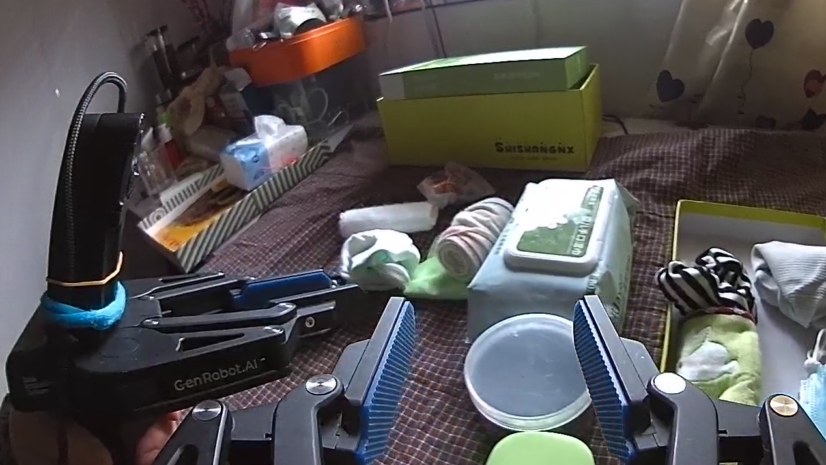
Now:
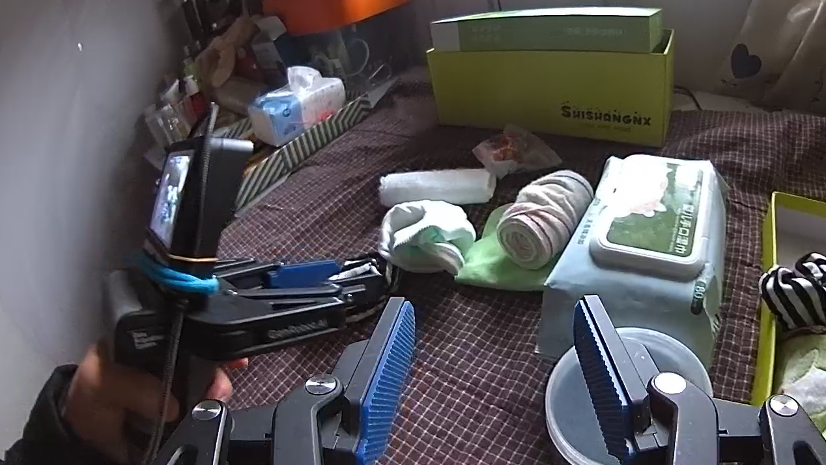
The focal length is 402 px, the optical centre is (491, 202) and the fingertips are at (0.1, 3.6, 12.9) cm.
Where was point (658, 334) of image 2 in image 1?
[557, 318]
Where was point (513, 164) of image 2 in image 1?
[452, 196]
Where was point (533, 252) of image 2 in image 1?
[466, 266]
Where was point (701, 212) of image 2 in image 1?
[598, 221]
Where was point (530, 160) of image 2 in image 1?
[467, 192]
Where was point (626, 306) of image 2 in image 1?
[532, 299]
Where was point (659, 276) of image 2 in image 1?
[559, 274]
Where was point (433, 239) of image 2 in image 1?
[384, 260]
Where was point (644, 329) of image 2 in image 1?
[546, 314]
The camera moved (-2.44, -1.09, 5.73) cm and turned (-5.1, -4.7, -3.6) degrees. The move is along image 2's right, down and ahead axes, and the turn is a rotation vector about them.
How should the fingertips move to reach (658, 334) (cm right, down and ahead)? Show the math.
Same point in image 1: (557, 318)
Lens distortion: too large to triangulate
Depth ≈ 16.1 cm
Right of the camera ≈ 7.4 cm
Down from the camera ≈ 5.9 cm
From the fingertips = (right, down, depth) - fingertips = (7.4, 5.9, 16.1) - (0.1, 3.6, 12.9) = (7.3, 2.3, 3.2) cm
Would closing now pinch that exact spot? no
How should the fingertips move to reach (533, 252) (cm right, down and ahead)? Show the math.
Same point in image 1: (466, 266)
Lens distortion: small
Corrected for the turn = (466, 266) rotated by (5.1, 4.7, 3.6) degrees = (496, 229)
Parallax in x = 496 - 533 = -37 px
Pixels from centre = 496 - 491 = 5 px
Depth = (focal length · move right - pixels from centre · move ahead) / parallax = (402 · (-2.44) - 5 · 5.73) / (-37) = (-980.88 - 28.65) / (-37) = -1009.53 / (-37) = 27.3 cm
Right of the camera = (x - centre x) · depth / focal length = (533 - 491) · 27.3 / 402 = 2.9 cm
Down from the camera = (y - centre y) · depth / focal length = (252 - 202) · 27.3 / 402 = 3.4 cm
From the fingertips = (right, down, depth) - fingertips = (2.9, 3.4, 27.3) - (0.1, 3.6, 12.9) = (2.8, -0.2, 14.4) cm
Would closing now pinch that exact spot? no
